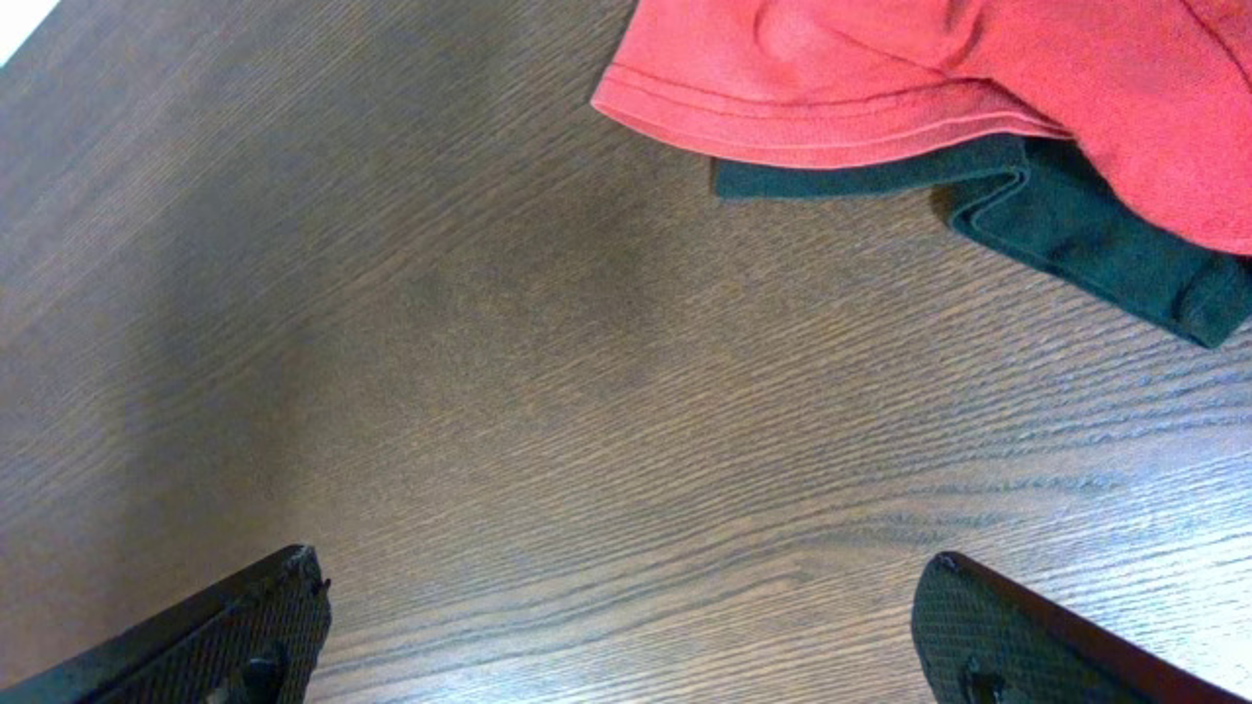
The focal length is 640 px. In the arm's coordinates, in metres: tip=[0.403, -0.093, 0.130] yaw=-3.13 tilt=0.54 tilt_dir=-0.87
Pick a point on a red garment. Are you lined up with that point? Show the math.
Red garment: at (939, 57)
Spot straight below the gripper: (762, 441)
Offset right in the picture ≈ 0.054 m
Offset up in the picture ≈ 0.120 m
Picture right, in the arm's axes = (cos(yaw), sin(yaw)) = (cos(-3.13), sin(-3.13)) = (-1.000, -0.012)
Picture up, in the arm's axes = (-sin(yaw), cos(yaw)) = (0.012, -1.000)
Move = offset right × picture right + offset up × picture up = 0.054 × (-1.000, -0.012) + 0.120 × (0.012, -1.000) = (-0.053, -0.121) m
New position = tip + move = (0.403, -0.093) + (-0.053, -0.121) = (0.350, -0.214) m
Length of the move = √((-0.053)² + (-0.121)²) = 0.132 m
Lined up (within 0.02 m)? 0.132 ≥ 0.02, so no
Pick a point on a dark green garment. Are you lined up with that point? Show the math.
Dark green garment: at (1096, 223)
Spot straight below the gripper: (762, 441)
Offset right in the picture ≈ 0.096 m
Offset up in the picture ≈ 0.070 m
Picture right, in the arm's axes = (cos(yaw), sin(yaw)) = (cos(-3.13), sin(-3.13)) = (-1.000, -0.012)
Picture up, in the arm's axes = (-sin(yaw), cos(yaw)) = (0.012, -1.000)
Move = offset right × picture right + offset up × picture up = 0.096 × (-1.000, -0.012) + 0.070 × (0.012, -1.000) = (-0.095, -0.071) m
New position = tip + move = (0.403, -0.093) + (-0.095, -0.071) = (0.308, -0.164) m
Length of the move = √((-0.095)² + (-0.071)²) = 0.119 m
Lined up (within 0.02 m)? 0.119 ≥ 0.02, so no
